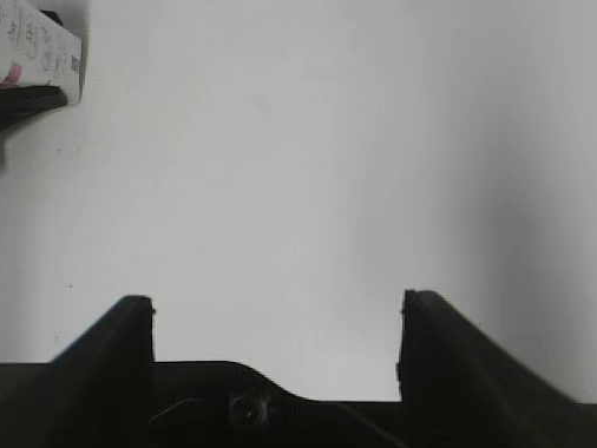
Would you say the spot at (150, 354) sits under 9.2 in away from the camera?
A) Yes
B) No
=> A
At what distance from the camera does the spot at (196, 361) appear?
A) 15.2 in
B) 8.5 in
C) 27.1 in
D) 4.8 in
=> A
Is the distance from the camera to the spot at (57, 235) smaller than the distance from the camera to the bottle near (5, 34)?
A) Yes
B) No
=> B
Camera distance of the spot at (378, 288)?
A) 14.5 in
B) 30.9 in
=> A
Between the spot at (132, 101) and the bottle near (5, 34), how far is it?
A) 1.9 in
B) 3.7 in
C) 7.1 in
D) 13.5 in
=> B
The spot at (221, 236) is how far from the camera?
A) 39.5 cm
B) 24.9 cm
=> A
